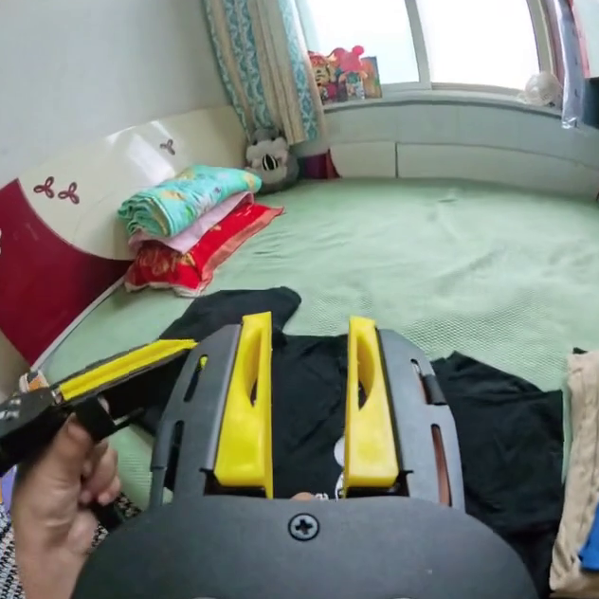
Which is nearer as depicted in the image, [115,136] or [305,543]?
[305,543]

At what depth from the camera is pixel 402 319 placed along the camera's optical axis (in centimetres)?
47.9

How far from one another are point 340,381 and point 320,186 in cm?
125.2

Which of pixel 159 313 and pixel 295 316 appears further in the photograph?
pixel 159 313

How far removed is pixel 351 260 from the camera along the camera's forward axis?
0.700 meters

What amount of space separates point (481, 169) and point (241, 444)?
1554mm

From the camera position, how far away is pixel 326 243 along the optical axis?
0.819 m

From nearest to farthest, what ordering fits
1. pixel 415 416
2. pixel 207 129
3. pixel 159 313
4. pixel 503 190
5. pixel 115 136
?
pixel 415 416, pixel 159 313, pixel 115 136, pixel 503 190, pixel 207 129

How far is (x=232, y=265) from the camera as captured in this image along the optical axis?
2.815ft

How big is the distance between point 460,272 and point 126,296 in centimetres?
106.5

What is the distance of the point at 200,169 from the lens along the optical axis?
3.273 feet

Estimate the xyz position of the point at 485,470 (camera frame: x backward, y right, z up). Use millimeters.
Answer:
(-235, 232, -207)

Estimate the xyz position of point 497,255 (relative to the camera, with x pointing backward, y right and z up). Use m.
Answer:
(-0.588, 0.521, 0.131)

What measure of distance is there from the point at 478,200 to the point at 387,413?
118.8 cm

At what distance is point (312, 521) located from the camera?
0.042m

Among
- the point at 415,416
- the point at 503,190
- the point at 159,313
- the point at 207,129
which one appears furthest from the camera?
the point at 207,129

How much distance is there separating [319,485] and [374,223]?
80.5 cm

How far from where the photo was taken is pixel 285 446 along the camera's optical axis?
34.4 centimetres

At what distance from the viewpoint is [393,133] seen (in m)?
1.202

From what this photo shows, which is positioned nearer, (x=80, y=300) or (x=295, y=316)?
(x=295, y=316)

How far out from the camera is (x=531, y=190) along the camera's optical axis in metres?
0.955

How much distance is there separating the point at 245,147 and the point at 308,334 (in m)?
1.409

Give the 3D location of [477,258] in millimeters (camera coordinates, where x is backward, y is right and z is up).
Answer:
(-593, 455, 117)
